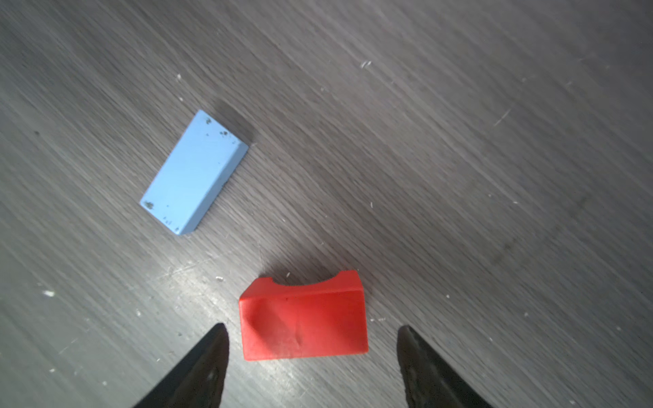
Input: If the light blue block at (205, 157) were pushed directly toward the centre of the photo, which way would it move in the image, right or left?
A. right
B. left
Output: A
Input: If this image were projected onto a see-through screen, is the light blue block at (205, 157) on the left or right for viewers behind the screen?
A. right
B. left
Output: A
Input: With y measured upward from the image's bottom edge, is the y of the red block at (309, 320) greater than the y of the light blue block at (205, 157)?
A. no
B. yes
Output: A
